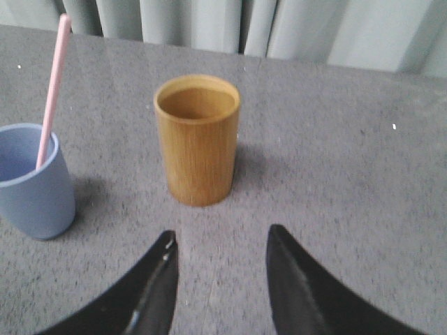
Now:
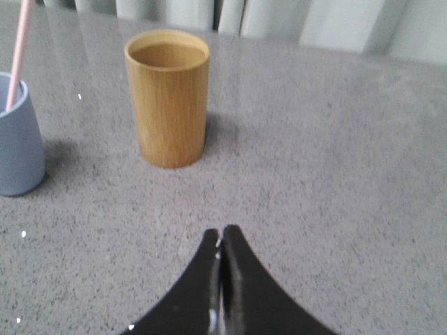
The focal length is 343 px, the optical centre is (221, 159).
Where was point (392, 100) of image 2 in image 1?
[430, 124]
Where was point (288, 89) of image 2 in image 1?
[318, 115]
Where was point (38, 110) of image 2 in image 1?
[68, 145]
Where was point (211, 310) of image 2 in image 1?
on the gripper
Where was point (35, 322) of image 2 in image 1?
out of view
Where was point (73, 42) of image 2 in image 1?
[102, 71]
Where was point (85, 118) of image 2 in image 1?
[114, 152]
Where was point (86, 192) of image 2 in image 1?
[116, 234]
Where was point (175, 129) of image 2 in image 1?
[204, 170]
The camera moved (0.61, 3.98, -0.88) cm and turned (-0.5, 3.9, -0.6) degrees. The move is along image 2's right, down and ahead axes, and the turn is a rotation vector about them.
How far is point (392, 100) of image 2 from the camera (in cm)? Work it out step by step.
Match in image 1: (430, 124)
Lens distortion: small
Without the rotation = (430, 124) rotated by (0.5, -3.9, 0.6) degrees = (400, 124)
Disparity in y = 124 − 100 = 24 px
Pixels from centre = 124 − 159 = -35 px
Depth = (focal length × move down − pixels from centre × move ahead) ÷ disparity = (343 × 3.98 − (-35) × (-0.88)) ÷ 24 = (1365.14 − 30.8) ÷ 24 = 1334.34 ÷ 24 = 55.6 cm
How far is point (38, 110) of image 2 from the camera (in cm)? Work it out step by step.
Match in image 1: (68, 145)
Lens distortion: small
Without the rotation = (68, 145) rotated by (0.5, -3.9, 0.6) degrees = (39, 140)
Disparity in y = 140 − 110 = 30 px
Pixels from centre = 140 − 159 = -19 px
Depth = (focal length × move down − pixels from centre × move ahead) ÷ disparity = (343 × 3.98 − (-19) × (-0.88)) ÷ 30 = (1365.14 − 16.72) ÷ 30 = 1348.42 ÷ 30 = 44.9 cm
